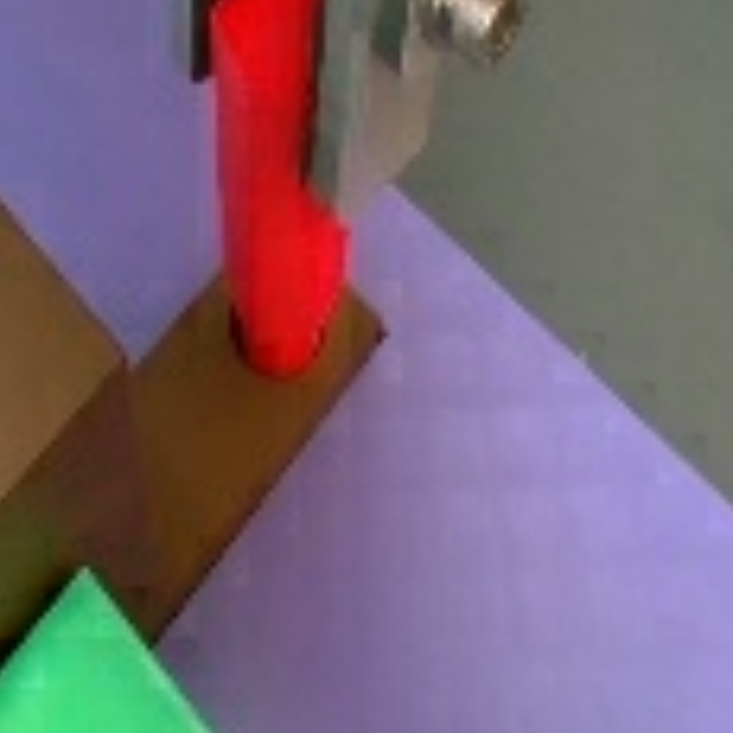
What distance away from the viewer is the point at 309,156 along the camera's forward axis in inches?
5.91

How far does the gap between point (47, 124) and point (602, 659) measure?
5.76 inches

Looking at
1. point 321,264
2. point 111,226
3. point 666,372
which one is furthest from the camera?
point 666,372

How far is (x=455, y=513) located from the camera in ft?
0.653

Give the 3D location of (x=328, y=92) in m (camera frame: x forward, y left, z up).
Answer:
(0.133, 0.005, 0.027)

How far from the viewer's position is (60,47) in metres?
0.233

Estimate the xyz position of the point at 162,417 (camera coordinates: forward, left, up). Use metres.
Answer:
(0.190, 0.039, -0.007)

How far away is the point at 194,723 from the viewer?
126 mm

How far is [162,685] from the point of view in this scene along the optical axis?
127 millimetres

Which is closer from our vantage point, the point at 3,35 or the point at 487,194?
the point at 3,35

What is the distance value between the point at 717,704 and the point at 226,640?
0.088 meters

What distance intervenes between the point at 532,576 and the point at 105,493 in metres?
0.093

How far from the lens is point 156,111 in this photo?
8.98 inches

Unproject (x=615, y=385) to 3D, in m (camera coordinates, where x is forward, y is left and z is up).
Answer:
(0.275, -0.065, -0.003)

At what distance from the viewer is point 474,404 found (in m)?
0.208

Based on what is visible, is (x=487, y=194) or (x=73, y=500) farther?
(x=487, y=194)

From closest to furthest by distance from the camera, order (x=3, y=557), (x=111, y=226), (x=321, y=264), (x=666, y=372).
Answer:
(x=3, y=557) < (x=321, y=264) < (x=111, y=226) < (x=666, y=372)

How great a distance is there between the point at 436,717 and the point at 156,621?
0.170 ft

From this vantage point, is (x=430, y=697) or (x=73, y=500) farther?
(x=430, y=697)

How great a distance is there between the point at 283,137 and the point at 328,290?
1.55 inches

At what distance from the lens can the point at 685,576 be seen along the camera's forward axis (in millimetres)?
199

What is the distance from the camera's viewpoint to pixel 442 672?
0.188 meters

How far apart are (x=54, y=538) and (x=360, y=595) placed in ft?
0.254
